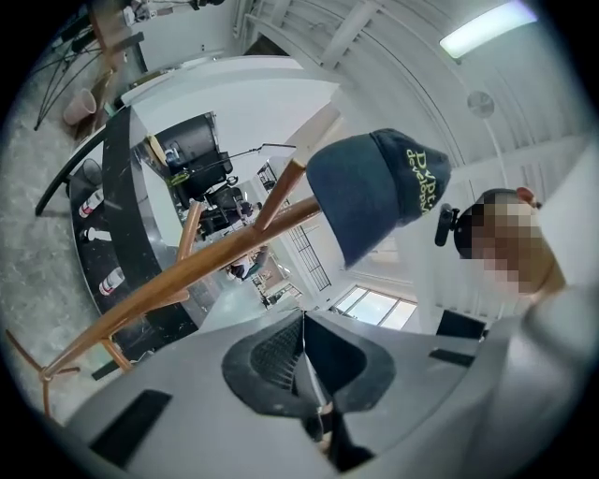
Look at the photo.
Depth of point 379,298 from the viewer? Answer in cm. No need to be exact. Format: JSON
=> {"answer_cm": 557}
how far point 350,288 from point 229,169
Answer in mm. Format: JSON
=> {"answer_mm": 7122}
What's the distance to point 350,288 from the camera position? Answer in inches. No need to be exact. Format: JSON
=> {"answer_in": 273}
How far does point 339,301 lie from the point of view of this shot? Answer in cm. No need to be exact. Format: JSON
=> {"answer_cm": 651}
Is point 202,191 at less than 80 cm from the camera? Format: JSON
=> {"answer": false}
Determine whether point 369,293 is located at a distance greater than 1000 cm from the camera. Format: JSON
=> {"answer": false}
